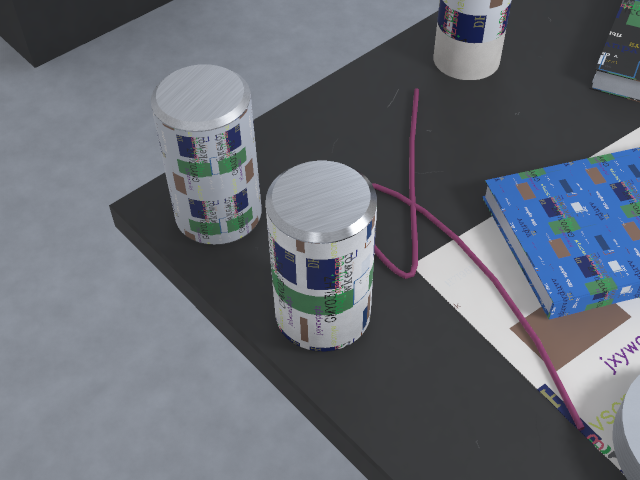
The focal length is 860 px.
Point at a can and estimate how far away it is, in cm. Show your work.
Position in the image: (322, 253)
Edges: (270, 256), (373, 256)
Apparent size = 373 − 270 = 103 px
Real size ≈ 6.3 cm
Depth = focal length × real size / apparent size = 860 × 6.3 / 103 = 52.6 cm
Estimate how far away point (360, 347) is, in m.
0.58
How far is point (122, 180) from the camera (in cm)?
189.4
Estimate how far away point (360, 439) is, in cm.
53.5
